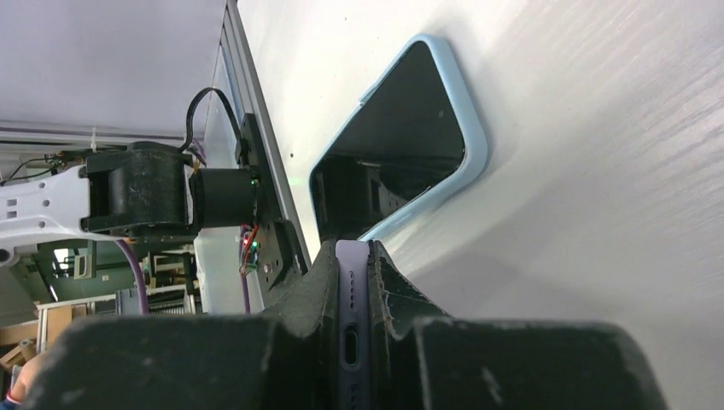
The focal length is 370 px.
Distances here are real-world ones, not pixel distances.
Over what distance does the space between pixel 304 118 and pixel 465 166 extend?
192 mm

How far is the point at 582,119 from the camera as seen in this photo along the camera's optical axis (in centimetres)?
12.1

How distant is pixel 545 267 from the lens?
0.134 meters

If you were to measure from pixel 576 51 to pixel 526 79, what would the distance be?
19 mm

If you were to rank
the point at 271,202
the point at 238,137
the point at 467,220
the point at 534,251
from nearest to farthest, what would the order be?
the point at 534,251 → the point at 467,220 → the point at 271,202 → the point at 238,137

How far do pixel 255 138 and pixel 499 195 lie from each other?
1.047 ft

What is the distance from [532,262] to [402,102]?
0.313 feet

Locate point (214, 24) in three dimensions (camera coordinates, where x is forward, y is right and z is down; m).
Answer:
(0.551, -0.219, -0.274)

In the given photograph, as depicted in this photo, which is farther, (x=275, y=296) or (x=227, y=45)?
(x=227, y=45)

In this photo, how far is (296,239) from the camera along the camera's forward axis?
13.45 inches

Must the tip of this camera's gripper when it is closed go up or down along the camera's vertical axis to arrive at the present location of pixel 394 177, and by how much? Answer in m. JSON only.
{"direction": "up", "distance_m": 0.032}

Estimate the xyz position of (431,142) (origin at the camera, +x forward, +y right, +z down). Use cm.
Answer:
(16.6, 3.2, -2.9)

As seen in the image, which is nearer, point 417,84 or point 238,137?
point 417,84

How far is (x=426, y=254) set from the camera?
18.8cm

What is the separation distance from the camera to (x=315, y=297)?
0.088 meters

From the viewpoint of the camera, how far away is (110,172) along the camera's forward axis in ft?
1.044

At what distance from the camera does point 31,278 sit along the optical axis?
4058mm

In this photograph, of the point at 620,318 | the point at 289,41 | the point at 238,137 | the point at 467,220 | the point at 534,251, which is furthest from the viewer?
the point at 238,137

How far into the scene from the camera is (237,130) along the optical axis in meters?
0.438

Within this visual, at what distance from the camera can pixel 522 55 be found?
0.454 ft

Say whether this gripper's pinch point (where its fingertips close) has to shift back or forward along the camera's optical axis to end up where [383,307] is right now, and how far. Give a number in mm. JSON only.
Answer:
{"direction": "back", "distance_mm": 68}

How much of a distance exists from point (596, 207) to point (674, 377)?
0.169ft

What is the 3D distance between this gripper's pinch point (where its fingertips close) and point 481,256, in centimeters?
5.5

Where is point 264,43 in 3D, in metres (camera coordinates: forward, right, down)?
(0.391, -0.102, -0.174)

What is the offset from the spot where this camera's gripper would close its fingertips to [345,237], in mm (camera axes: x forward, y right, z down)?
(86, -8, 3)

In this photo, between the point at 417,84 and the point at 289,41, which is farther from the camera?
the point at 289,41

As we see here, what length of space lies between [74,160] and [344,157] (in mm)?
632
